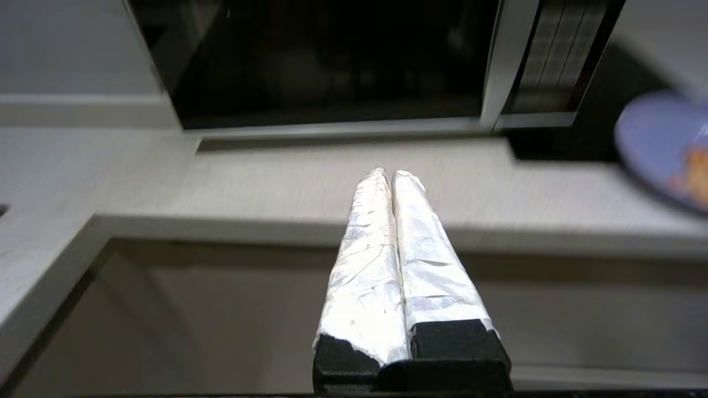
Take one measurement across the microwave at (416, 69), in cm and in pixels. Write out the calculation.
Real size: about 49.7 cm
Edge pixels: (154, 69), (594, 69)
Apparent size = 594 - 154 = 440 px
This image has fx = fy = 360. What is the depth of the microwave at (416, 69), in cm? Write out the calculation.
Distance from the camera = focal length * real size / apparent size = 360 * 49.7 / 440 = 40.7 cm
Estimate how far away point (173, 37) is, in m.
0.38
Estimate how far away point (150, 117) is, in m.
0.52
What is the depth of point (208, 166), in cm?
44.8
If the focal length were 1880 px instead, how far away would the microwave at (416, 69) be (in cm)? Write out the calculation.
Distance from the camera = focal length * real size / apparent size = 1880 * 49.7 / 440 = 212.4 cm
